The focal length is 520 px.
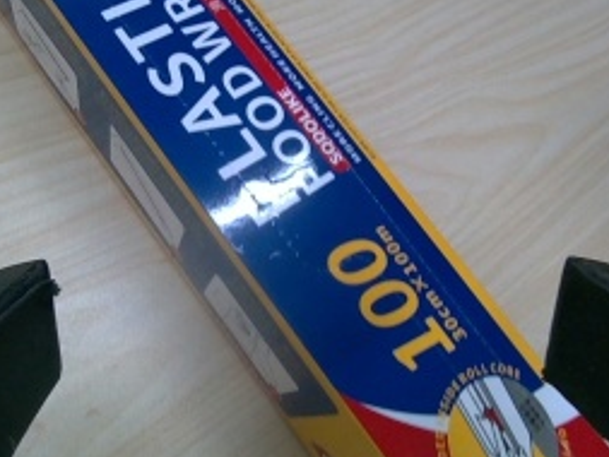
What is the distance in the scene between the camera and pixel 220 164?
12.7cm

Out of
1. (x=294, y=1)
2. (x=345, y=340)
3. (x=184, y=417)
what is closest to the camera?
(x=345, y=340)

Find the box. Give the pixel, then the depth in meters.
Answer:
(306, 232), 0.128 meters

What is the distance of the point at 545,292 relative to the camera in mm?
219

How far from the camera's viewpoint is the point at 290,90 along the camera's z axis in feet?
0.462

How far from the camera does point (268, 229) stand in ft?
0.411

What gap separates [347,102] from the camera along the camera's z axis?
219mm

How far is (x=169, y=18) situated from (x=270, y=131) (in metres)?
0.041

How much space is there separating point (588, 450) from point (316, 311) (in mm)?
71

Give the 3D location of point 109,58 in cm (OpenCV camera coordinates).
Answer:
(-4.9, -4.3, 12.8)

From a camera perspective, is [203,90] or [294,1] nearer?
[203,90]

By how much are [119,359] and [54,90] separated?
0.308 ft

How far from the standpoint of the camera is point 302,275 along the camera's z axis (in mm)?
124

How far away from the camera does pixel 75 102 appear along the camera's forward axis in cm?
15.9

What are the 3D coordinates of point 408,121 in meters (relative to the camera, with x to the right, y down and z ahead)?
(0.043, -0.045, 0.227)

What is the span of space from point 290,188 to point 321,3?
0.136 metres

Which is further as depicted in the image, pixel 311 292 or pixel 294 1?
pixel 294 1

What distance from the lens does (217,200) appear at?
4.87 inches
